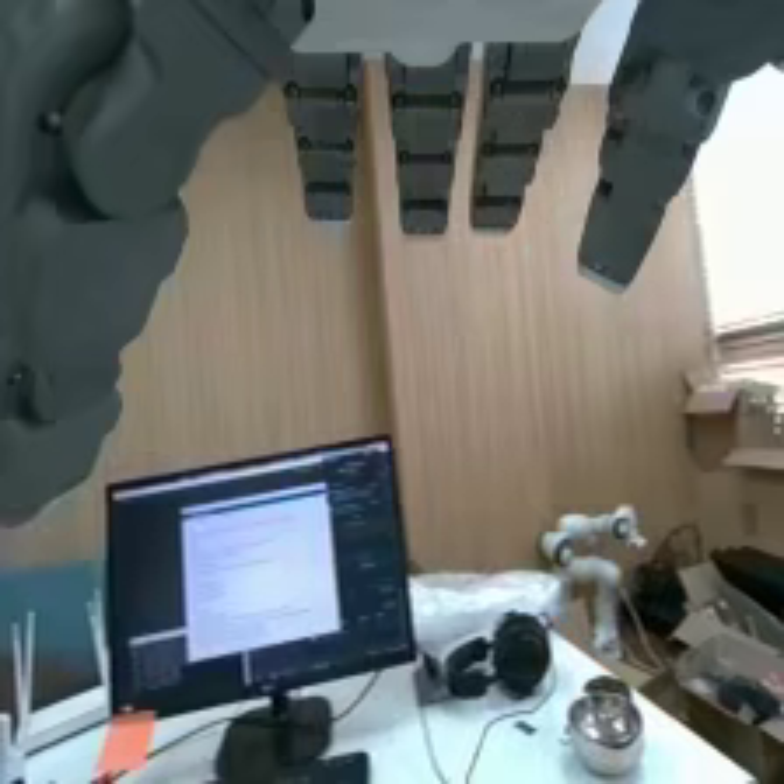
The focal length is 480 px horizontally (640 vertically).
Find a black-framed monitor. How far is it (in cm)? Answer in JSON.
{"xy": [288, 572], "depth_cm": 89.4}
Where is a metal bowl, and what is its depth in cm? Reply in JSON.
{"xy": [607, 729], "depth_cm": 72.3}
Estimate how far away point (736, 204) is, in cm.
295.1
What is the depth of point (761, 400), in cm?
273.3
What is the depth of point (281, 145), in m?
2.714
